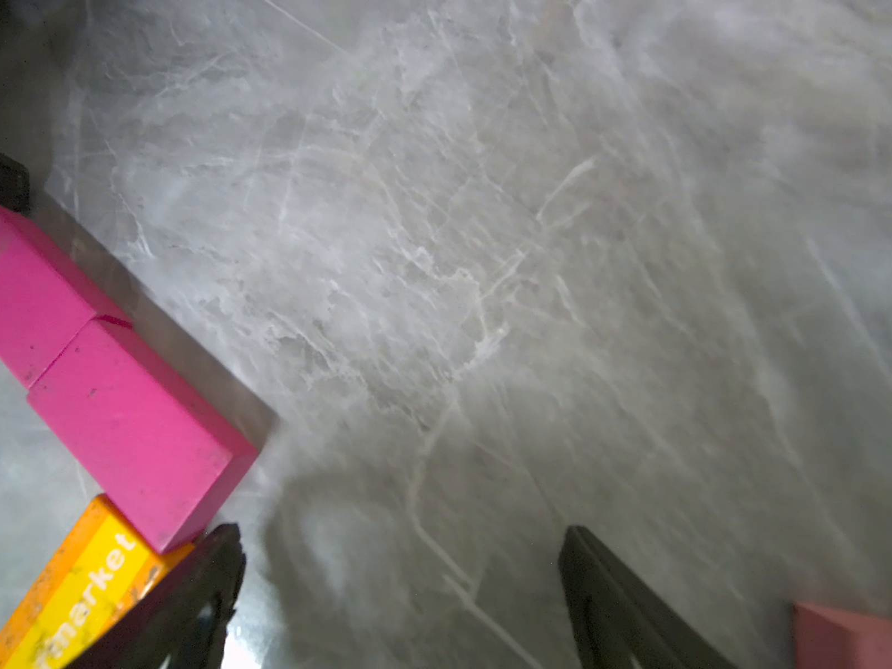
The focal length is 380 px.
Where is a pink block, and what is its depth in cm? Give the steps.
Pixel: (168, 458)
Endpoints: (59, 357), (217, 510)
Apparent size = sqrt((217 - 59)^2 + (510 - 357)^2) = 220 px
Real size: about 6.2 cm
Depth = focal length * real size / apparent size = 380 * 6.2 / 220 = 10.7 cm
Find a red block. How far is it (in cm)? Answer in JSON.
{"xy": [841, 639], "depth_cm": 8.0}
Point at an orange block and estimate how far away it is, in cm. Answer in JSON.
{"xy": [105, 567], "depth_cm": 9.5}
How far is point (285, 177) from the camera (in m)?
0.132
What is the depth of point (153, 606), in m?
0.067
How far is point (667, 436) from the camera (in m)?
0.103
